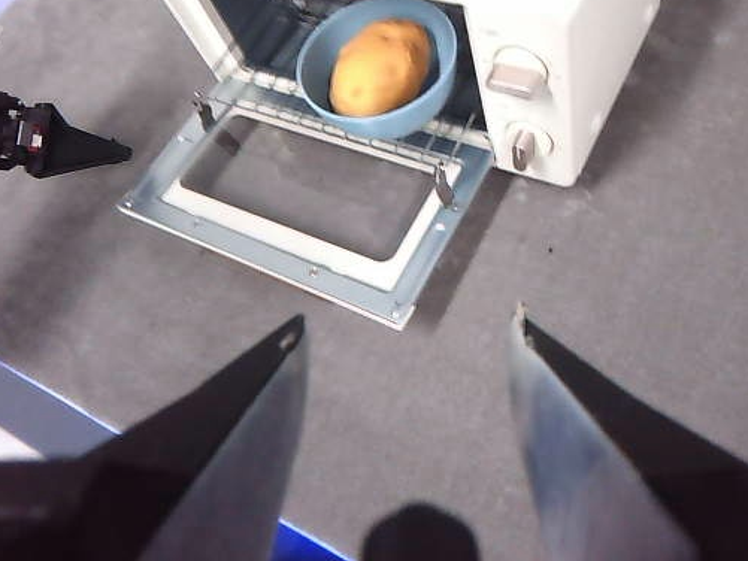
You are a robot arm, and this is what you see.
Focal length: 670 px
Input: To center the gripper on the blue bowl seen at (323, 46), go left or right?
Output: Left
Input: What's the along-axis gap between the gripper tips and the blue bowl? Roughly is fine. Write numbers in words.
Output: Forty-one centimetres
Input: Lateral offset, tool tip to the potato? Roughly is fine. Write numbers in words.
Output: Left two centimetres
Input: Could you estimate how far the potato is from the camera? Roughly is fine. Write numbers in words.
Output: Forty-eight centimetres
